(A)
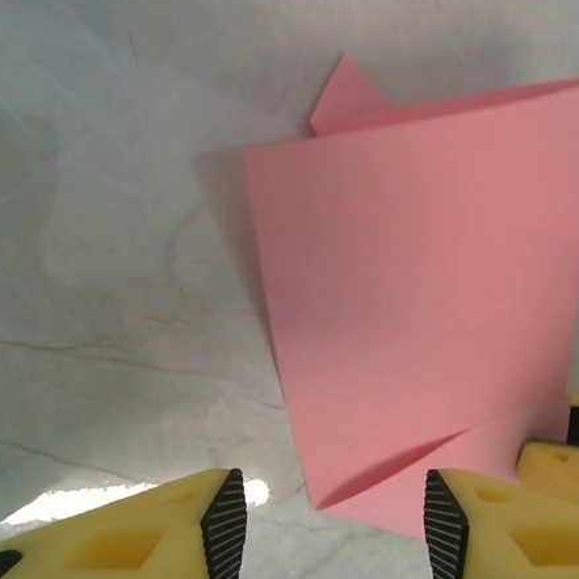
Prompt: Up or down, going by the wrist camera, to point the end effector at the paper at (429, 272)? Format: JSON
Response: {"result": "up"}

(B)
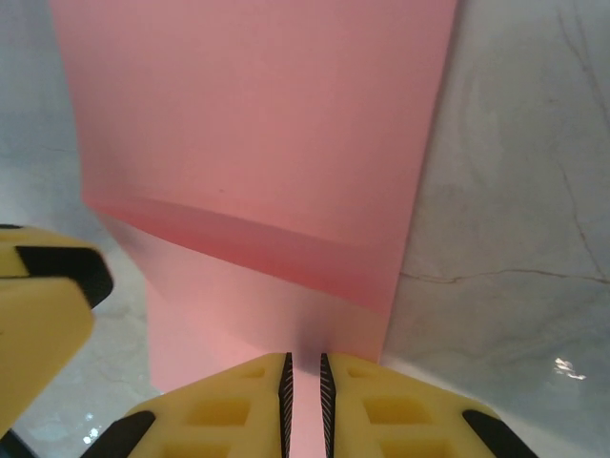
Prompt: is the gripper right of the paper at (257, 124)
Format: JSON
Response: {"result": true}

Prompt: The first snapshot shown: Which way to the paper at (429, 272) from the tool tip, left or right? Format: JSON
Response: {"result": "right"}

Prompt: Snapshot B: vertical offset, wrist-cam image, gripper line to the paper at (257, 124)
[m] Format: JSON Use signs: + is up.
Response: {"up_m": 0.054}

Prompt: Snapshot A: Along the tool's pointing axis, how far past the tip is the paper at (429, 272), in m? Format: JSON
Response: {"result_m": 0.056}

